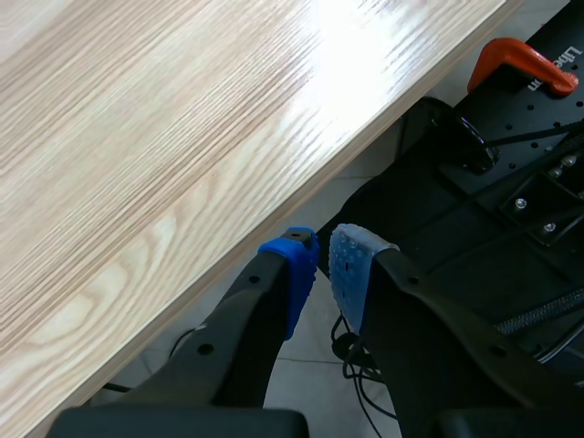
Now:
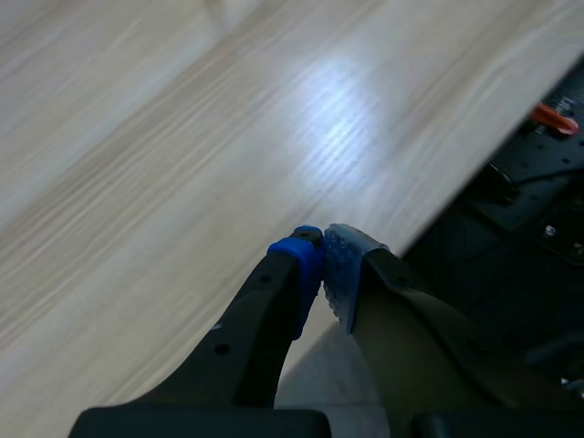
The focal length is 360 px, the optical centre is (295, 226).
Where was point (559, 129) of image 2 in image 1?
[556, 85]
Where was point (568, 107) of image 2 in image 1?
[572, 59]
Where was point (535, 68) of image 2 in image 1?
out of view
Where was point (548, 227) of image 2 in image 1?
[520, 200]
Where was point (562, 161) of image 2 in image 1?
[553, 123]
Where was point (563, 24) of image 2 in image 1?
out of view
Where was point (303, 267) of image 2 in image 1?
on the gripper
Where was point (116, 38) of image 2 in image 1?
out of view
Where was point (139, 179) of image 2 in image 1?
[16, 125]
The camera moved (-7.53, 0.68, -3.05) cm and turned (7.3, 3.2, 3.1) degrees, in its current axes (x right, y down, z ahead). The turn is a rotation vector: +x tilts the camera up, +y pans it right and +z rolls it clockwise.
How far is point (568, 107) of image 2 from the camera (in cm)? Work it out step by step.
Same point in image 1: (572, 59)
Lens distortion: small
With the camera's turn undone = (572, 59) rotated by (-7.3, -3.2, -3.1) degrees = (521, 104)
Shift in x = 521 - 568 = -47 px
Pixels from centre = 521 - 295 = 226 px
Depth = (focal length * move right - pixels from centre * move ahead) / shift = (360 * (-7.53) - 226 * (-3.05)) / (-47) = (-2710.8 - (-689.3)) / (-47) = -2021.5 / (-47) = 43.0 cm
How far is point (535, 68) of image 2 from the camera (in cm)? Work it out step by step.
Same point in image 1: out of view, so can't triangulate
Depth ≈ 20.7 cm
